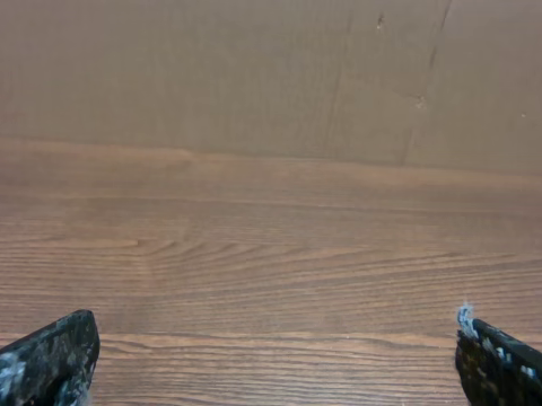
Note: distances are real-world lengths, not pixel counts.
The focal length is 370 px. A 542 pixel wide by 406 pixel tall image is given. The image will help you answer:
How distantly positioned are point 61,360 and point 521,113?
75.1cm

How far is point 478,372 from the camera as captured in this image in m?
0.09

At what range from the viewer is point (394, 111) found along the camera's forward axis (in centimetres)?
60.8

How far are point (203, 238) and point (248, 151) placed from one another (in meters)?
0.26

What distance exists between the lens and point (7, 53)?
0.54 meters

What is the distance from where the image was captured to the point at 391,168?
0.63 meters

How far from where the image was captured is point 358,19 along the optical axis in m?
0.54

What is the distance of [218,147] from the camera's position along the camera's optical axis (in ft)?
2.03

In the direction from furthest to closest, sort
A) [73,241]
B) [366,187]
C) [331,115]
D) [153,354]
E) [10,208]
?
[331,115] > [366,187] > [10,208] > [73,241] > [153,354]

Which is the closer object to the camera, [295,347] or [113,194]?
[295,347]

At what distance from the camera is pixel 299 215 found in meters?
0.47

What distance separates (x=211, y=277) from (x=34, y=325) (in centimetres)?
14.5

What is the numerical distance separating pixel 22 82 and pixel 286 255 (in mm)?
481

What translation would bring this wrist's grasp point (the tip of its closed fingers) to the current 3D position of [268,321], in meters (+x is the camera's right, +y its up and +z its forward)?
(-0.005, -0.068, 0.219)

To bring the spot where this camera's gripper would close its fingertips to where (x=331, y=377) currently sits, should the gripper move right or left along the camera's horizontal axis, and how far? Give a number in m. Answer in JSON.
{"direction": "right", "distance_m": 0.043}

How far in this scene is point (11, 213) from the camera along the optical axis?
0.41 m

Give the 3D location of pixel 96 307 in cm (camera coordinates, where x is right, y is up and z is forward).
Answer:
(-14.6, -8.8, 31.1)

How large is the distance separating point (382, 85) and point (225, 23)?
0.857 feet

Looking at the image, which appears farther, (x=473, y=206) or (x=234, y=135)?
(x=234, y=135)

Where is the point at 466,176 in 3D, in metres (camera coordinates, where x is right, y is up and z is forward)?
(0.346, 0.047, 0.634)

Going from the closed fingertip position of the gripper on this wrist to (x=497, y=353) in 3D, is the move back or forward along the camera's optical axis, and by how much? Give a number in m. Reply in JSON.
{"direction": "back", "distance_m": 0.017}

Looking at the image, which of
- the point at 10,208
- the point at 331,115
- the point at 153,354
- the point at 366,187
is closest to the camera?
the point at 153,354

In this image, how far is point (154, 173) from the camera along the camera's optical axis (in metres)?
0.53

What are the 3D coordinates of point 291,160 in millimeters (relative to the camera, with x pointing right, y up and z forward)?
(35, 71, 615)

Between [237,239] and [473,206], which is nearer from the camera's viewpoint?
[237,239]

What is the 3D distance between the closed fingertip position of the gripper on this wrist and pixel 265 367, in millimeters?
202

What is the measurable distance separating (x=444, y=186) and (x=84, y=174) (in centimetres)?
54.3
